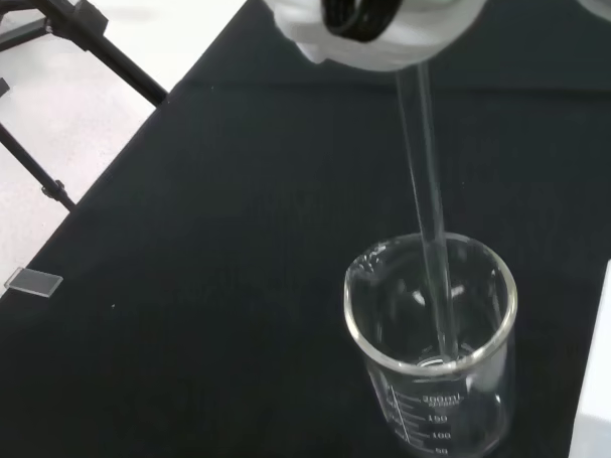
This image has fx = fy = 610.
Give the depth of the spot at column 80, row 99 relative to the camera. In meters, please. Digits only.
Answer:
2.201
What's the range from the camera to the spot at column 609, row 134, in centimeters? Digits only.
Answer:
41.3
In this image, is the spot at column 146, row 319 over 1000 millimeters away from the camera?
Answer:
No.
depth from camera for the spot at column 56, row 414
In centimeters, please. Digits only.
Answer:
37.4
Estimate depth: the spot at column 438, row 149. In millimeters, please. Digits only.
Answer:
446
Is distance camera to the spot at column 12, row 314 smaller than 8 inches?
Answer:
No.
